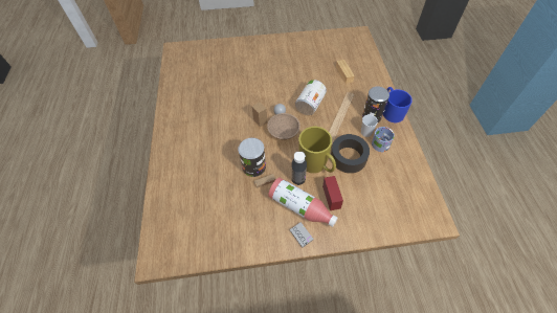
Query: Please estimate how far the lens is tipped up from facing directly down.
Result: 33 degrees.
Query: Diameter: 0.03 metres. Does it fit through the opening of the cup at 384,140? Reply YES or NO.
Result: YES.
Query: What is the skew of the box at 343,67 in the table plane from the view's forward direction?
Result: 15 degrees.
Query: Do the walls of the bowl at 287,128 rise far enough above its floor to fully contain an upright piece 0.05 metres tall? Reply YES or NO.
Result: NO.
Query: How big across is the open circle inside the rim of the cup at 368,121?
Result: 0.05 metres.
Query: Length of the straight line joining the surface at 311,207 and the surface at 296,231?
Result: 0.08 metres.
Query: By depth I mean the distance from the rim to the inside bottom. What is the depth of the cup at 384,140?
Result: 0.05 metres.
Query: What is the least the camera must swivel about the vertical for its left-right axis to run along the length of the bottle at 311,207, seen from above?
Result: 34 degrees.
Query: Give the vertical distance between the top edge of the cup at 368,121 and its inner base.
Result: 0.06 metres.
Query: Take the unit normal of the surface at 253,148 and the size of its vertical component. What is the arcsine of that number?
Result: 90 degrees.
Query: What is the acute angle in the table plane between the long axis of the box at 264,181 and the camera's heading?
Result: 71 degrees.
